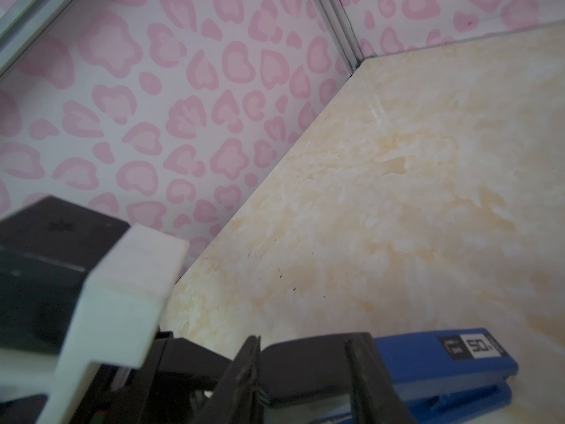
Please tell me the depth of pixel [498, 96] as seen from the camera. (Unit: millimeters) 248 millimeters.
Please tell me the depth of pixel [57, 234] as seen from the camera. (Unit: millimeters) 68 millimeters.
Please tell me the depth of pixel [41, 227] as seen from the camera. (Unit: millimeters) 68 millimeters.
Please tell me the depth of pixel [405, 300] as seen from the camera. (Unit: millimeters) 203 millimeters.
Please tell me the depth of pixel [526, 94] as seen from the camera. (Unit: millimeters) 228 millimeters.
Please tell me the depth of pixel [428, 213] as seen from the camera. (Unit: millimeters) 231 millimeters.
